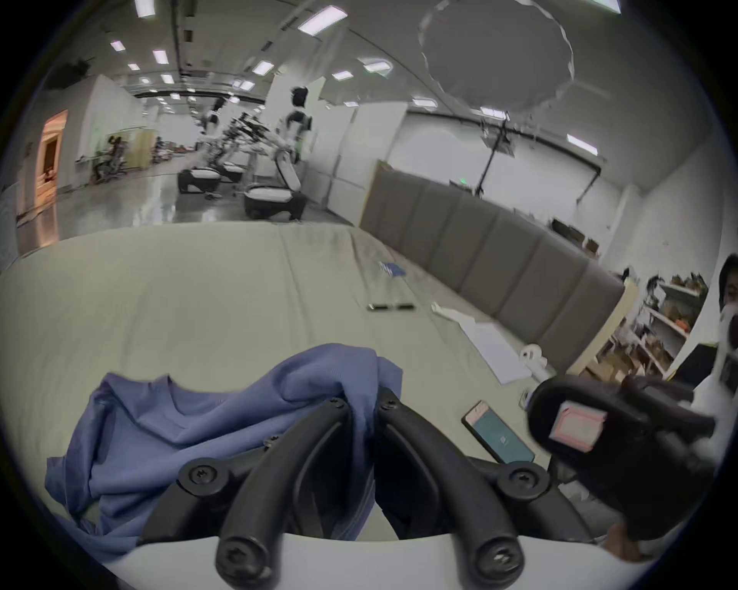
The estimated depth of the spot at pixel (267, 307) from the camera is 385 mm.
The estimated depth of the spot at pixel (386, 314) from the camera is 494 mm.
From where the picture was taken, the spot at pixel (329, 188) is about 3066 mm away.
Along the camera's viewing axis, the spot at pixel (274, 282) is 464 mm out.
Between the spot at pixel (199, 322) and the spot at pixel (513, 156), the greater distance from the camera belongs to the spot at pixel (513, 156).
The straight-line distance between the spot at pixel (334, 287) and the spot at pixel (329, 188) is 3071 mm.
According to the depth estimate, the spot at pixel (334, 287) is 525 mm from the camera.
